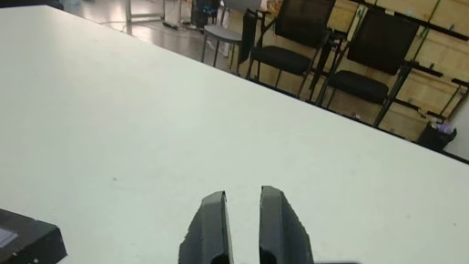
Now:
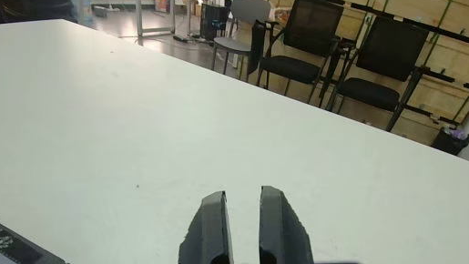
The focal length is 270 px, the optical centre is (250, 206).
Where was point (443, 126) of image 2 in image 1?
[430, 121]
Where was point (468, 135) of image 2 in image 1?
[454, 129]
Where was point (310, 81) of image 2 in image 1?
[300, 72]
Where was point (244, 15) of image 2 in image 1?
[236, 4]
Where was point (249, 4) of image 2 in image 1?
out of view
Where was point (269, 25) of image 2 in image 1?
[260, 14]
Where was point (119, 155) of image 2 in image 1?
[106, 147]
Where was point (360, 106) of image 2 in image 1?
[350, 100]
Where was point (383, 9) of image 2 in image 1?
[375, 2]
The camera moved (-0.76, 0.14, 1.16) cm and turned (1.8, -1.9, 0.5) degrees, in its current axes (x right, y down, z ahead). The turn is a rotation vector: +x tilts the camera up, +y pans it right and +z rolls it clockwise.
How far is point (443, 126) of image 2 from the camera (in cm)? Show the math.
In image 1: (430, 121)
Lens distortion: small
With the camera's turn undone = (430, 121) rotated by (-1.8, 1.9, -0.5) degrees = (441, 127)
Shift in x = 441 - 443 = -2 px, too small to triangulate
Estimated depth ~ 224.8 cm
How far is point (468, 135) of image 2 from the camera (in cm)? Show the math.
In image 1: (454, 129)
Lens distortion: small
With the camera's turn undone = (454, 129) rotated by (-1.8, 1.9, -0.5) degrees = (466, 134)
Shift in x = 466 - 468 = -2 px, too small to triangulate
Estimated depth ~ 209.6 cm
